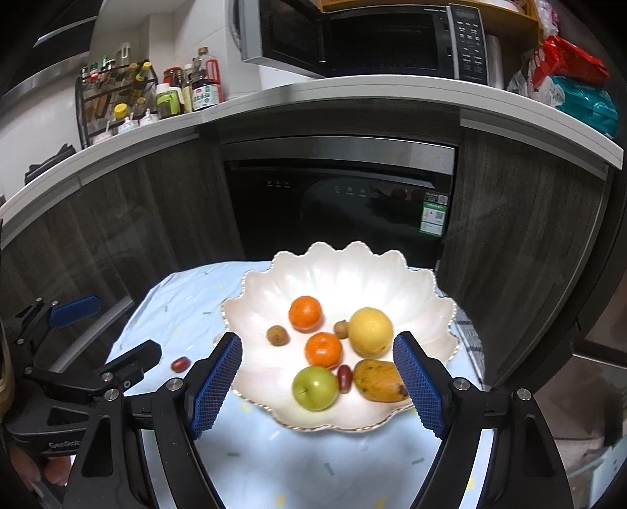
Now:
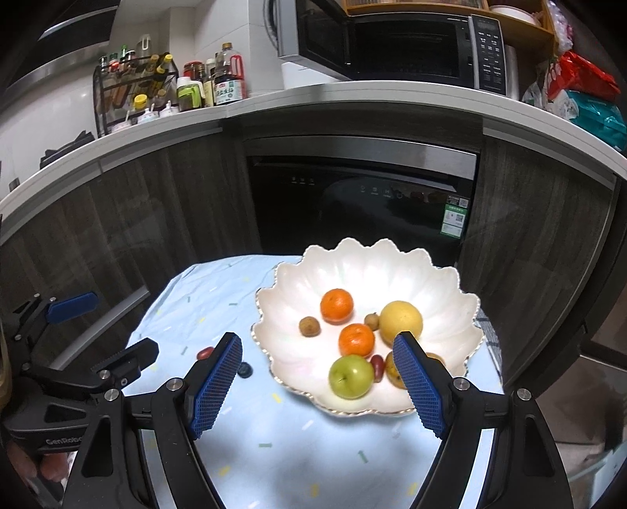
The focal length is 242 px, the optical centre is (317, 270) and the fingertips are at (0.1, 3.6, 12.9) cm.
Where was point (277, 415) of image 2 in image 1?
[245, 425]
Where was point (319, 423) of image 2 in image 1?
[285, 434]
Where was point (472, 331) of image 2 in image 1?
[446, 339]
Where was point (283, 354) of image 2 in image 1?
[250, 364]
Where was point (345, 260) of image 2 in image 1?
[316, 265]
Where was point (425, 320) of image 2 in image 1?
[397, 326]
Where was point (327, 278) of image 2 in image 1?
[297, 284]
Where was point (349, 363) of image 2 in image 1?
[311, 375]
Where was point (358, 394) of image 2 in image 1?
[321, 406]
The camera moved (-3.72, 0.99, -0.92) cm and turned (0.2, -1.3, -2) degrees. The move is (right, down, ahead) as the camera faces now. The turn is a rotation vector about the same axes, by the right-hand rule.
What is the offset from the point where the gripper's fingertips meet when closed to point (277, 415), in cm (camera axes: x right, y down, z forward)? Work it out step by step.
In image 1: (245, 425)
Lens distortion: too large to triangulate
Depth by eye: about 23.5 cm
Right of the camera: about -4.5 cm
Down from the camera: about 16.4 cm
From the fingertips = (right, down, depth) - fingertips = (-4.5, 16.4, 23.5) - (0.1, 3.6, 12.9) = (-4.6, 12.8, 10.6) cm
Would the fingertips close on that exact spot? no
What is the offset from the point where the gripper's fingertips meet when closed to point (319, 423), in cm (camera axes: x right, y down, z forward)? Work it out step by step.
In image 1: (285, 434)
Lens distortion: too large to triangulate
Depth by eye: about 22.5 cm
Right of the camera: about 0.2 cm
Down from the camera: about 16.6 cm
From the fingertips = (right, down, depth) - fingertips = (0.2, 16.6, 22.5) - (0.1, 3.6, 12.9) = (0.1, 13.0, 9.6) cm
Would the fingertips close on that exact spot? no
